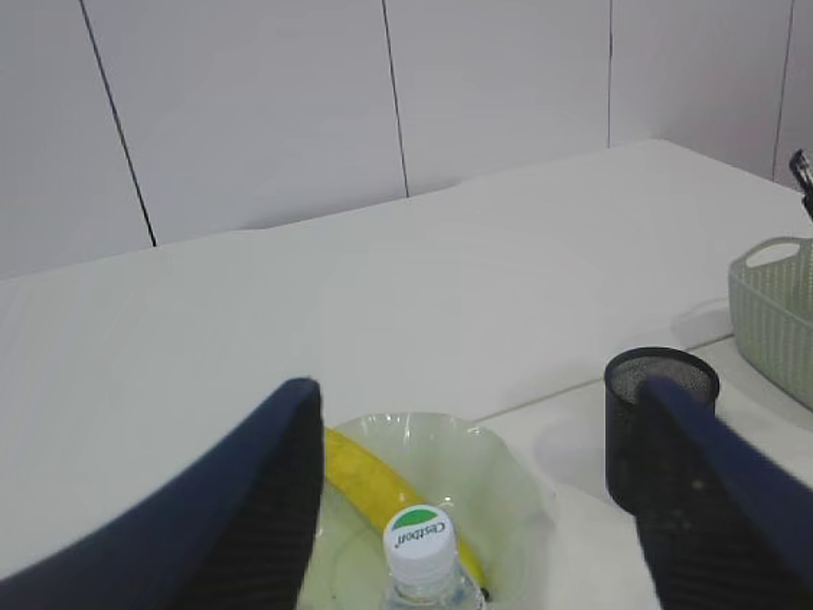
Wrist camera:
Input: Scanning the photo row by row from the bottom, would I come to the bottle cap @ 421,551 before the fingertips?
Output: yes
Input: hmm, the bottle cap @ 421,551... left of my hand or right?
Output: left
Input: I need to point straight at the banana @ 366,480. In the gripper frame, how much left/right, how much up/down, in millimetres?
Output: 76 mm to the left, 288 mm down
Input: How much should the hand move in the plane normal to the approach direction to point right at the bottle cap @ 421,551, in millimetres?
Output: 21 mm to the left, 167 mm down
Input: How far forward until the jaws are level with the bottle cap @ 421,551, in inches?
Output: 5.6 in
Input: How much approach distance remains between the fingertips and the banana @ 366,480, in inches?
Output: 13.1 in
